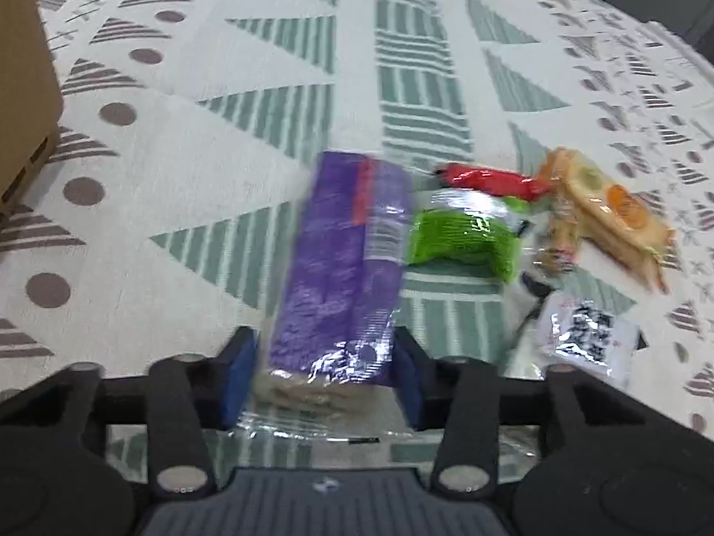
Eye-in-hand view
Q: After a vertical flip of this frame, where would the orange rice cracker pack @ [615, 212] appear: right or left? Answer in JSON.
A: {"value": "right"}
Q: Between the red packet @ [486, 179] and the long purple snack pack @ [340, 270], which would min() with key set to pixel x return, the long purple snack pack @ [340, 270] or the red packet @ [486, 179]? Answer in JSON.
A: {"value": "the long purple snack pack"}
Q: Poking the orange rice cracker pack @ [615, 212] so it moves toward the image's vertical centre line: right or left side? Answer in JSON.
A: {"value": "right"}
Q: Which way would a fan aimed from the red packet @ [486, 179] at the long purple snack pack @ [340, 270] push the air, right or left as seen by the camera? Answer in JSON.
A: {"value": "left"}
